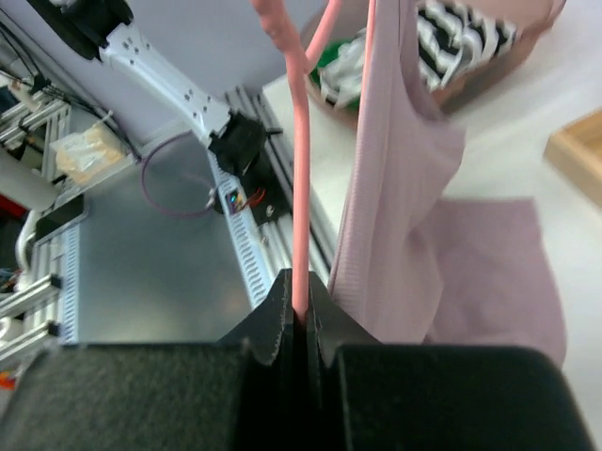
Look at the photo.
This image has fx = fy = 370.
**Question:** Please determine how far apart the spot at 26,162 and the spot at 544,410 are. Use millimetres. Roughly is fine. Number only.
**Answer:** 1427

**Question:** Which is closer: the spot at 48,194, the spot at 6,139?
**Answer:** spot at 48,194

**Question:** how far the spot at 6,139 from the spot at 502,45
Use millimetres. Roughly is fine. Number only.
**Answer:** 1359

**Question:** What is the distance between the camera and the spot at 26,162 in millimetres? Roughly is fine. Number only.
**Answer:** 1129

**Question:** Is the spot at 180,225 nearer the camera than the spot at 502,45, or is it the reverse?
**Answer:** spot at 502,45

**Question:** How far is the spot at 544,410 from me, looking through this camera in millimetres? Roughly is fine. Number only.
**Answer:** 30

